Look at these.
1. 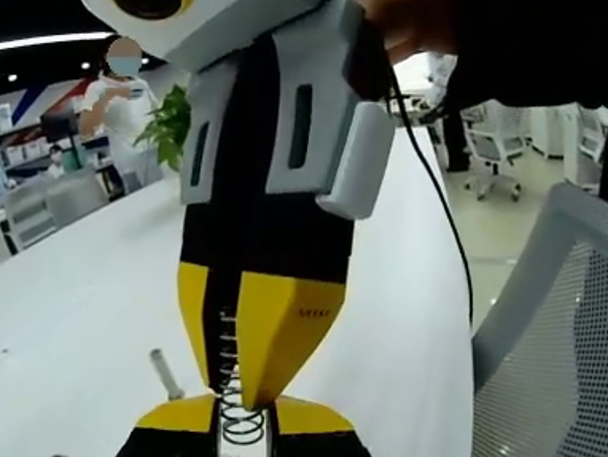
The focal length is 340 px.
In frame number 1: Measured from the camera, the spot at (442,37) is fifteen centimetres away.
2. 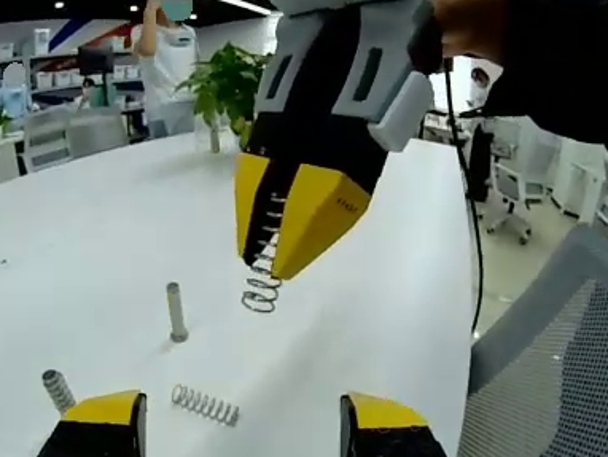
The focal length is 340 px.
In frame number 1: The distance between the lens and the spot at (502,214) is two hundred thirty-six centimetres.
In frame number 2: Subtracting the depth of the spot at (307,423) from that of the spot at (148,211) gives thirty-five centimetres.
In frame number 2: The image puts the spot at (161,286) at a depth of thirty-five centimetres.
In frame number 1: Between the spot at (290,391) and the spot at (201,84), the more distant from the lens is the spot at (290,391).
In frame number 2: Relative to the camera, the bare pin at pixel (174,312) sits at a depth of twenty-seven centimetres.
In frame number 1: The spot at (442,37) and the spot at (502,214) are two hundred sixty-nine centimetres apart.
